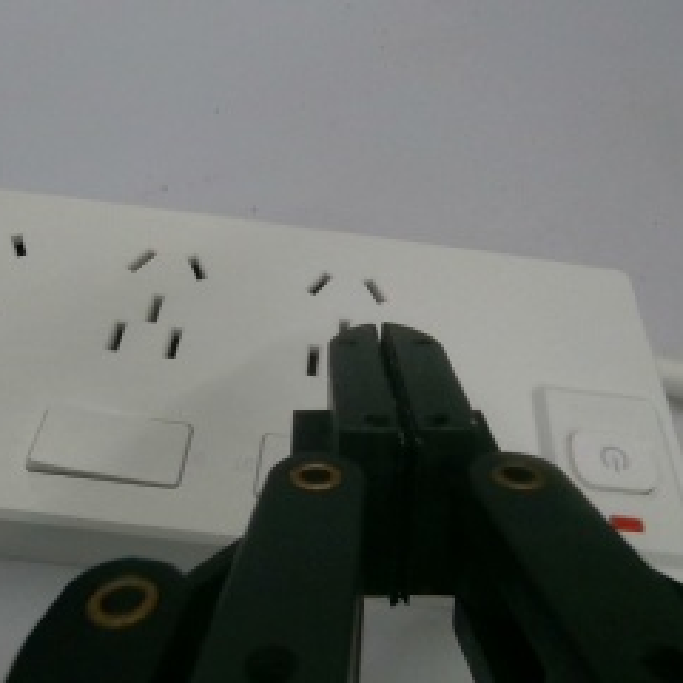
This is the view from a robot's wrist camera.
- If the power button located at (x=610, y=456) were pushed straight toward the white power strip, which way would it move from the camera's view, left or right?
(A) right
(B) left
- B
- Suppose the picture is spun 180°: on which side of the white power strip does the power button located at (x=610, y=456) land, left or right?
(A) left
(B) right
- A
